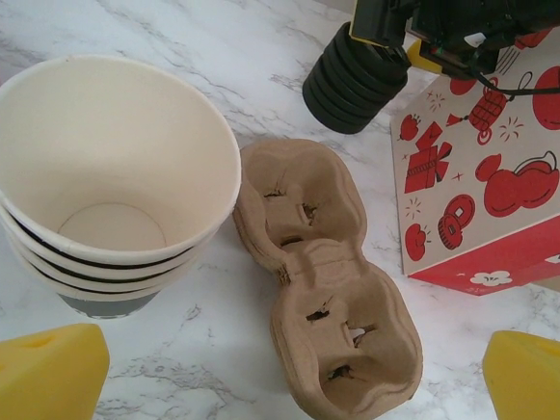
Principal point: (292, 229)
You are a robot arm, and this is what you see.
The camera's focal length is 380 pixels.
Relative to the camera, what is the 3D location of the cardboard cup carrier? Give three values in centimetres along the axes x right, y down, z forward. (2.4, 7.1, 29.9)
